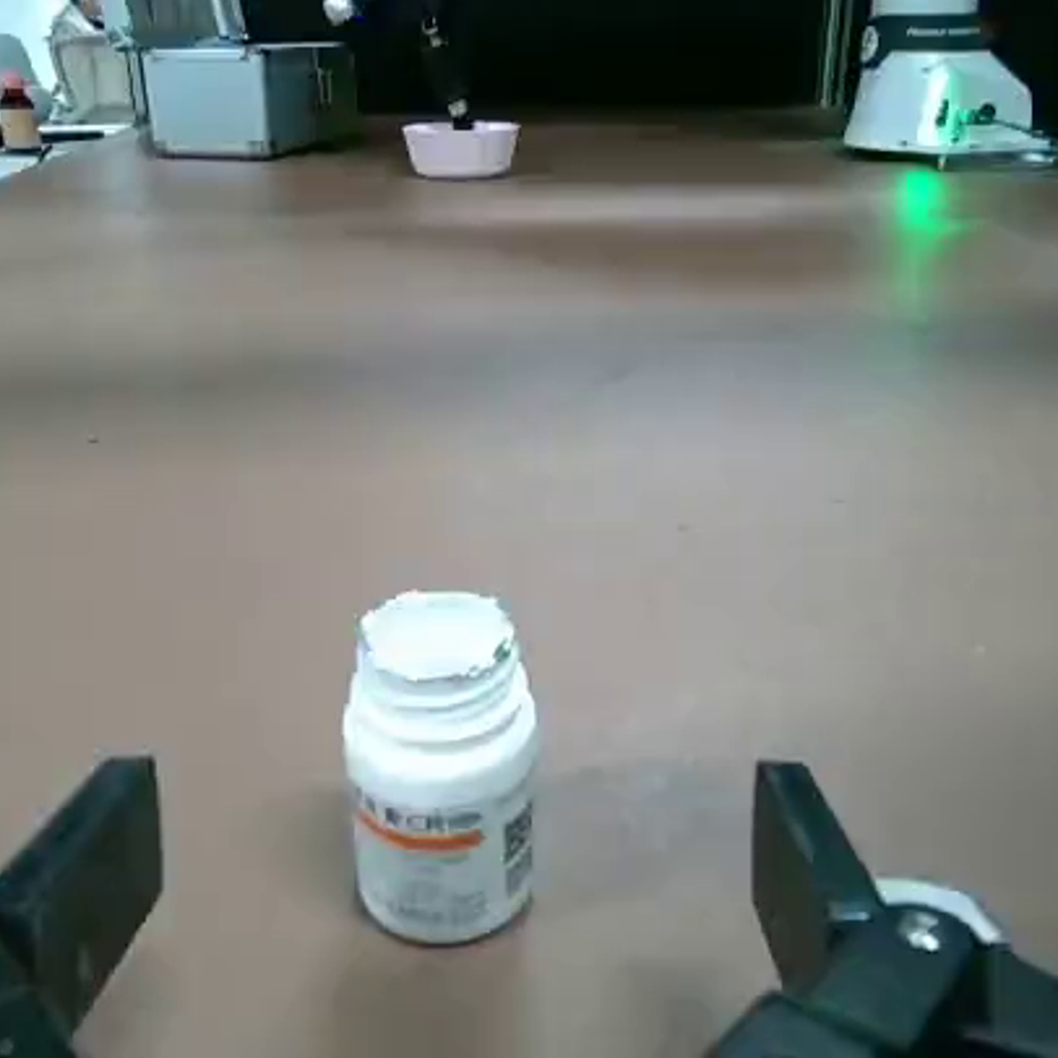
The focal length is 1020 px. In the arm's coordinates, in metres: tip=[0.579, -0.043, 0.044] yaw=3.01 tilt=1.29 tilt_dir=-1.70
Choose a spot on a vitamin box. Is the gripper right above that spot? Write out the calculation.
Vitamin box: at (439, 772)
Spot straight below the gripper: (476, 973)
Error right in the image ≈ -0.004 m
Error up in the image ≈ 0.007 m
Image right, in the arm's axes = (cos(yaw), sin(yaw)) = (cos(3.01), sin(3.01)) = (-0.991, 0.131)
Image up, in the arm's axes = (-sin(yaw), cos(yaw)) = (-0.131, -0.991)
Move = error right · image right + error up · image up = -0.004 · (-0.991, 0.131) + 0.007 · (-0.131, -0.991) = (0.003, -0.007) m
Goal = tip + move = (0.579, -0.043) + (0.003, -0.007) = (0.582, -0.050) m
Distance to move = √(0.003² + (-0.007)²) = 0.008 m
Lined up (within 0.02 m)? 0.008 < 0.02, so yes
